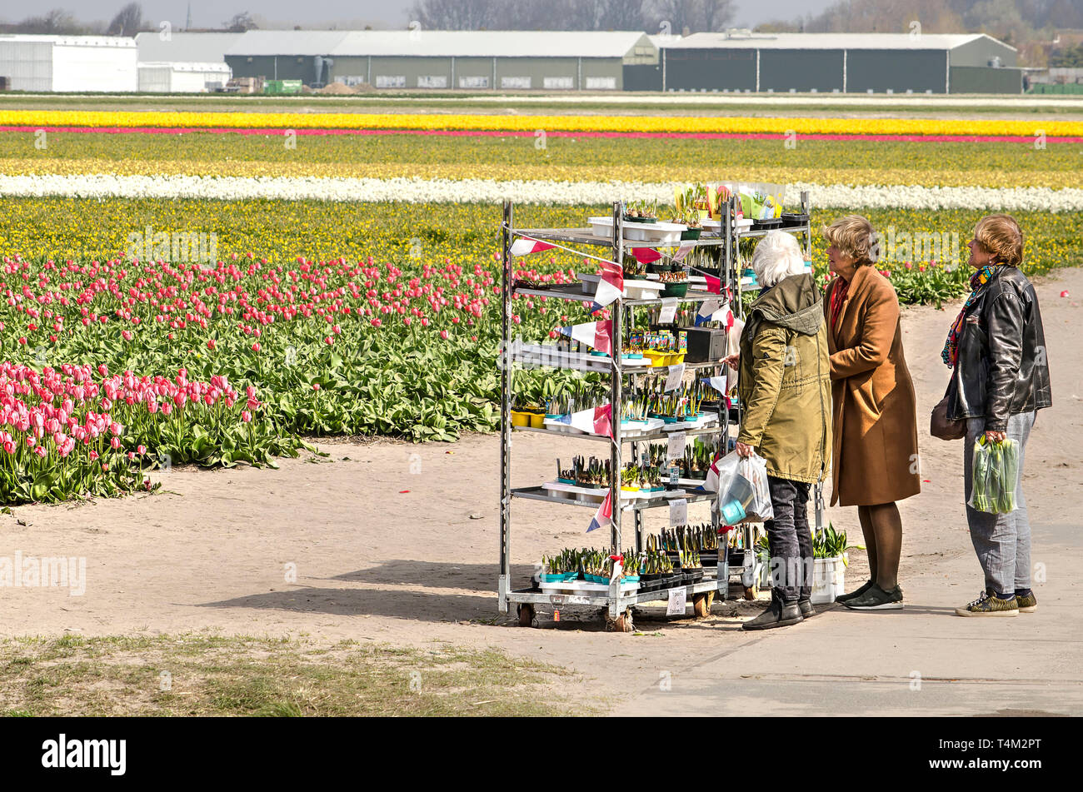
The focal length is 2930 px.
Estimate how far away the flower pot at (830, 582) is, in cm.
1635.9
